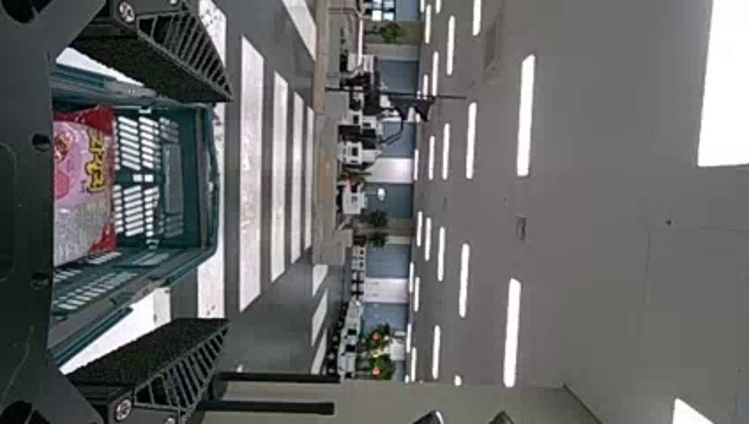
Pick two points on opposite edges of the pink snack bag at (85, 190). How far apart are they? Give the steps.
Physical size ≈ 16.2 cm
Endpoints: (84, 112), (86, 255)
Apparent size = √((86 − 84)² + (255 − 112)²) = 143 px
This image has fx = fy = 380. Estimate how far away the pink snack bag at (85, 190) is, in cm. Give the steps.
Depth = focal length × physical size ÷ apparent size = 380 × 16.2 ÷ 143 = 43.0 cm
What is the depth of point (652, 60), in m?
2.234
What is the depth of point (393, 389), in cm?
298.6
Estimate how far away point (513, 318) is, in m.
4.244
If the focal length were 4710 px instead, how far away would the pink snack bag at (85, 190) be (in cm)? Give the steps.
Depth = focal length × physical size ÷ apparent size = 4710 × 16.2 ÷ 143 = 533.6 cm
